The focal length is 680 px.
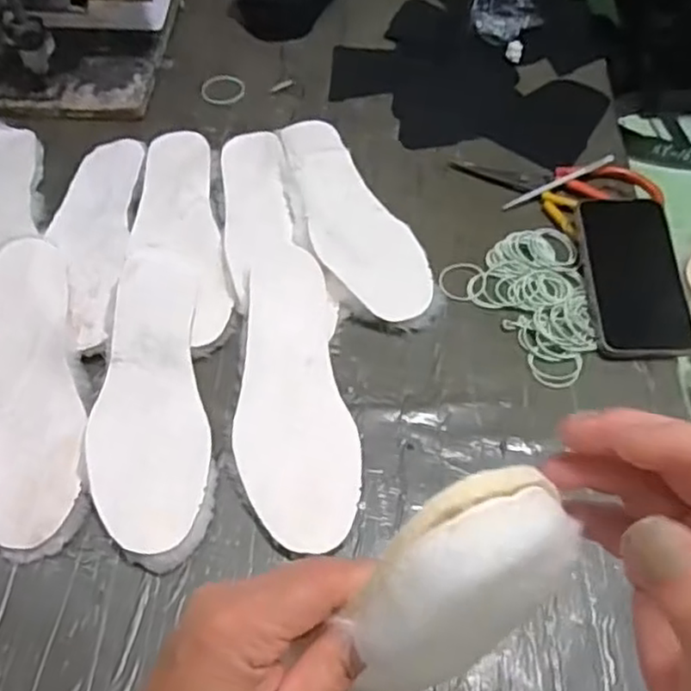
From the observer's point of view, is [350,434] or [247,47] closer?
[350,434]

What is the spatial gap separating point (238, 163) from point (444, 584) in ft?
1.856

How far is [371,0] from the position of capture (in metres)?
0.882

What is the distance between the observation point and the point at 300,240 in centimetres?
61.5

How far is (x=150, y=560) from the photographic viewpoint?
0.451 metres

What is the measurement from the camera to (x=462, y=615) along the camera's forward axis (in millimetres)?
209

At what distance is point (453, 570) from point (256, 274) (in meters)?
0.418

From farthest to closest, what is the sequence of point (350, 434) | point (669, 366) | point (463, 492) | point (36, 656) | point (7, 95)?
point (7, 95)
point (669, 366)
point (350, 434)
point (36, 656)
point (463, 492)

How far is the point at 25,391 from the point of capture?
0.522m

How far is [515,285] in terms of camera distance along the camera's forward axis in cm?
61.1

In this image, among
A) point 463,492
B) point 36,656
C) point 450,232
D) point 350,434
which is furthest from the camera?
point 450,232

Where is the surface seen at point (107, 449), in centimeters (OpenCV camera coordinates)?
(-17.7, 7.7, 48.9)

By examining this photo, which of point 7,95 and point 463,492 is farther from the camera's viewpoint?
point 7,95

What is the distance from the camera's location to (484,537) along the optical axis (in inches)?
7.82

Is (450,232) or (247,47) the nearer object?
(450,232)

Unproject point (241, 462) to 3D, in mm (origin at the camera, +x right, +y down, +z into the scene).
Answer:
(-78, 88, 501)

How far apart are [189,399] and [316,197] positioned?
243 millimetres

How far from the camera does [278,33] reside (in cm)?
83.0

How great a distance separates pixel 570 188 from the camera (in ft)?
2.224

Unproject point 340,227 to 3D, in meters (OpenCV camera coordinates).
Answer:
(-0.006, -0.106, 0.628)

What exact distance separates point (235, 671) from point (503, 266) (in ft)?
1.552

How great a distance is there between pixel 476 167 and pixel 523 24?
22.1 centimetres

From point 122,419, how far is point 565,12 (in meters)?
0.682
